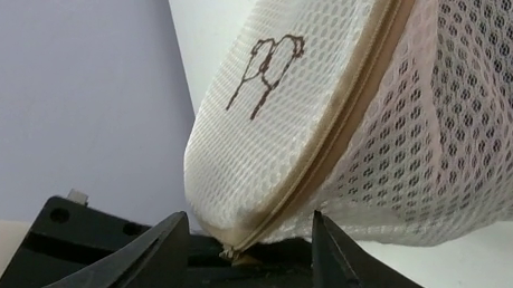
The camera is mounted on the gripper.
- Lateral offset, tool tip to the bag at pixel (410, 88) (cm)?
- 4.5 centimetres right.
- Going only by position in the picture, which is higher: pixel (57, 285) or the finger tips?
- The finger tips.
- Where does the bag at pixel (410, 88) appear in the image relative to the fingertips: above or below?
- Above.
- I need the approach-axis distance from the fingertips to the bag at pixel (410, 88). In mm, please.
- Approximately 19 millimetres.
